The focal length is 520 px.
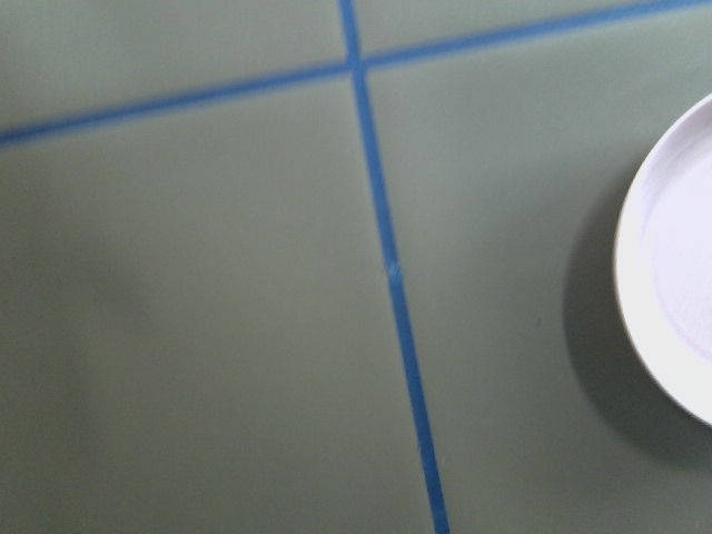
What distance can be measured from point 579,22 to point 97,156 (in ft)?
1.081

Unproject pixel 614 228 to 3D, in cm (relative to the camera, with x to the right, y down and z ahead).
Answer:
(17.1, -2.7, 34.2)

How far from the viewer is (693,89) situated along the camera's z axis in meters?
0.339

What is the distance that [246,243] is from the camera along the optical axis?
34.4cm

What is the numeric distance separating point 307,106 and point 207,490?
0.871ft

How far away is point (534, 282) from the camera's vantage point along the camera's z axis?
0.343 metres

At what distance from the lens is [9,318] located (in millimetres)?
346

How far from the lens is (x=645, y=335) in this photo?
325 mm

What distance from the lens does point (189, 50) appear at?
34.0 cm

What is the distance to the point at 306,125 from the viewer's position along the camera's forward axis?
34.2 centimetres

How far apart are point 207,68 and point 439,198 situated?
17.6 cm

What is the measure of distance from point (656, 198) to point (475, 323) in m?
0.142

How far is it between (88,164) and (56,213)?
39 mm

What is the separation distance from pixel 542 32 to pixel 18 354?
409mm

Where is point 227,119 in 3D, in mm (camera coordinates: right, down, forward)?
(-85, -99, 342)

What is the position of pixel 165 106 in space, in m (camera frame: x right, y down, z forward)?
(-0.126, -0.108, 0.342)

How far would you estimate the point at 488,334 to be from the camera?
34.4 centimetres

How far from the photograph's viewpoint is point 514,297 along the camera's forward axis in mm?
344
